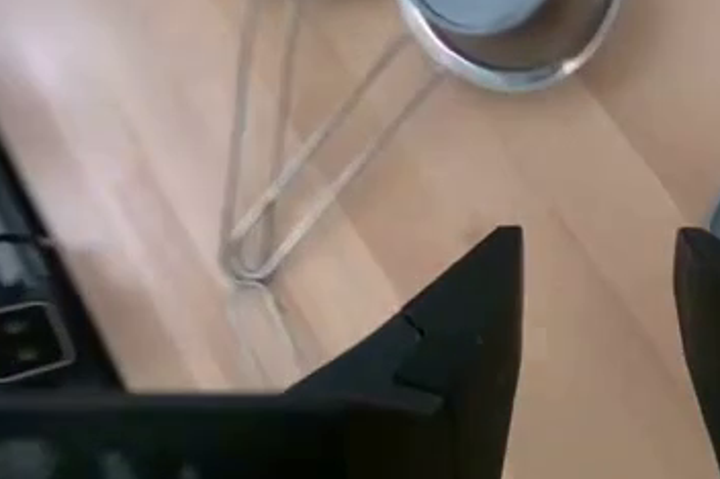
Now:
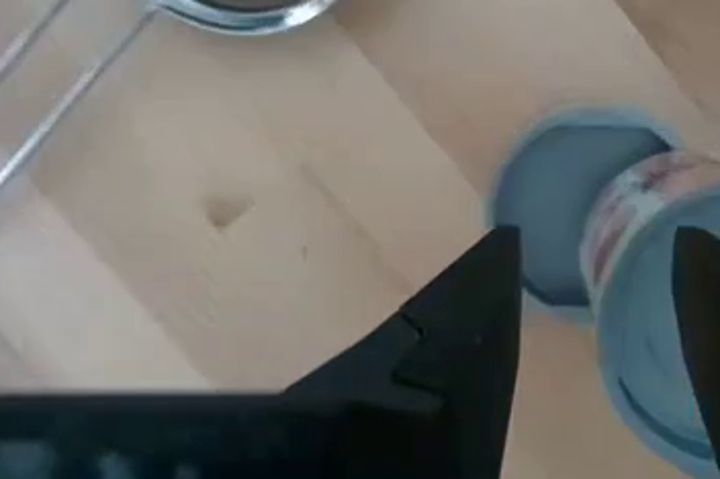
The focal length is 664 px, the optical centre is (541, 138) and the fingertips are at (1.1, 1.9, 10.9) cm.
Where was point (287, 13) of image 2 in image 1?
[542, 73]
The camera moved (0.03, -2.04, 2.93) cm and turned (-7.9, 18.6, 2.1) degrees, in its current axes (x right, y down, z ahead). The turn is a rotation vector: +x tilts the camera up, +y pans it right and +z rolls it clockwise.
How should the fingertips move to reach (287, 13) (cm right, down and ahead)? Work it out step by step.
In image 1: (542, 73)
Lens distortion: small
Corrected for the turn = (542, 73) rotated by (7.9, -18.6, -2.1) degrees = (311, -24)
Shift in y = -24 - 13 = -37 px
Pixels from centre = -24 - 138 = -162 px
Depth = (focal length · move down - pixels from centre · move ahead) / shift = (664 · (-2.04) - (-162) · 2.93) / (-37) = (-1354.56 - (-474.66)) / (-37) = -879.9 / (-37) = 23.8 cm
Right of the camera = (x - centre x) · depth / focal length = (287 - 541) · 23.8 / 664 = -9.1 cm
Down from the camera = (y - centre y) · depth / focal length = (13 - 138) · 23.8 / 664 = -4.5 cm
Offset = (right, down, depth) - fingertips = (-9.1, -4.5, 23.8) - (1.1, 1.9, 10.9) = (-10.2, -6.4, 12.9) cm
Between the fingers? no
